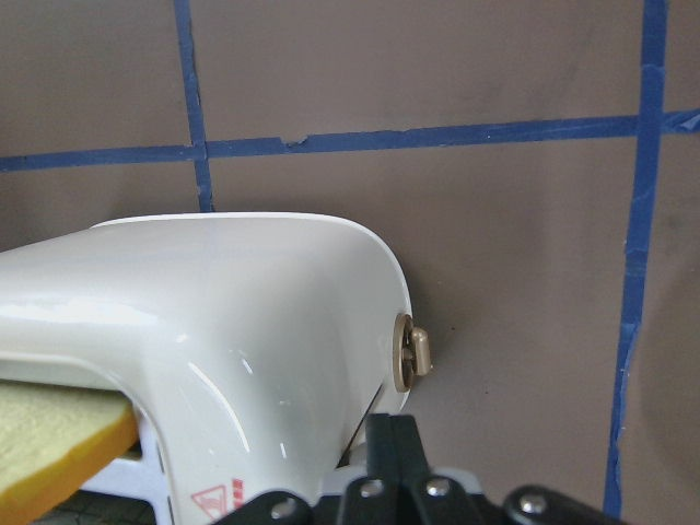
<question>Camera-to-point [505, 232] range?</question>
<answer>I'd say 27 cm.</answer>
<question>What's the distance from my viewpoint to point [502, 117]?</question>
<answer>Somewhere near 26 cm.</answer>
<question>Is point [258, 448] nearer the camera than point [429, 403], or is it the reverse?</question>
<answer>That would be point [258, 448].</answer>
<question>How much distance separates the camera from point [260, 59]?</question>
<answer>Point [260, 59] sits about 28 cm away.</answer>
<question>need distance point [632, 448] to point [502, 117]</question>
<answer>That's roughly 20 cm.</answer>
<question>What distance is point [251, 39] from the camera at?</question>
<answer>Estimated at 28 cm.</answer>
